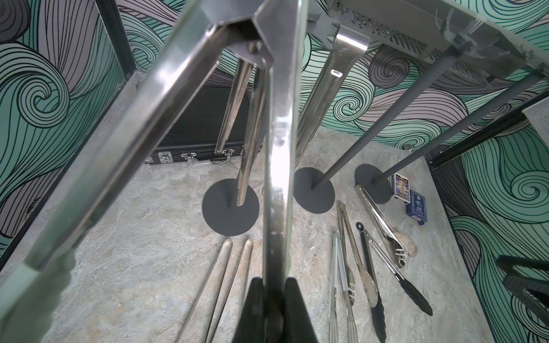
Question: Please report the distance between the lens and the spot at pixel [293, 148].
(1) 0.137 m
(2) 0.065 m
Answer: (2) 0.065 m

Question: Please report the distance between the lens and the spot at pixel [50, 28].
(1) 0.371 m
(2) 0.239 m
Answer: (1) 0.371 m

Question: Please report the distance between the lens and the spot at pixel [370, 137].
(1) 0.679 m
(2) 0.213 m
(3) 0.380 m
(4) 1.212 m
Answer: (3) 0.380 m

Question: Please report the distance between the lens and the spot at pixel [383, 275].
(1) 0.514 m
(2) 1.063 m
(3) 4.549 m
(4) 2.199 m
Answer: (1) 0.514 m

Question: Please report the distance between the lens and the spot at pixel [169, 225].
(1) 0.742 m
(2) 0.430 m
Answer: (2) 0.430 m

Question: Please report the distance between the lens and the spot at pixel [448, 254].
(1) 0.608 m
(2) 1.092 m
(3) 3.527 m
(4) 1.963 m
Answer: (1) 0.608 m

